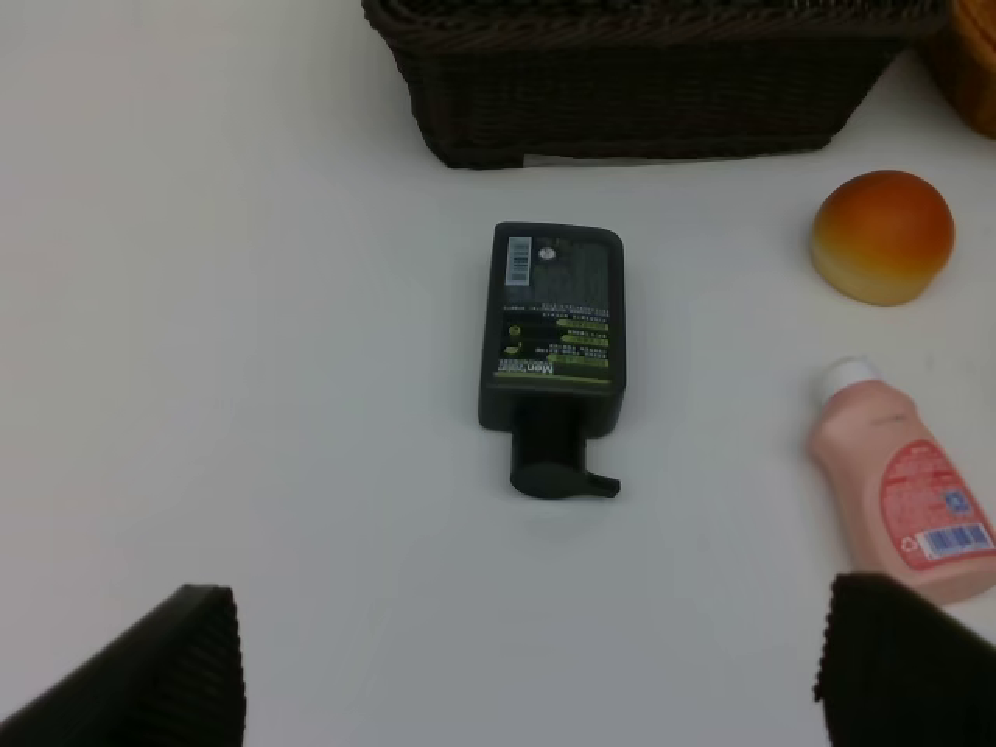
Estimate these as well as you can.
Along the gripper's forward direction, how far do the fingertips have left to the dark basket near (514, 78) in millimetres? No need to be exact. approximately 388 millimeters
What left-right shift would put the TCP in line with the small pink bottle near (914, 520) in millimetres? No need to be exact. right by 159 millimeters
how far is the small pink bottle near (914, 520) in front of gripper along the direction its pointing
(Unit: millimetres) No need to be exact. approximately 222 millimeters
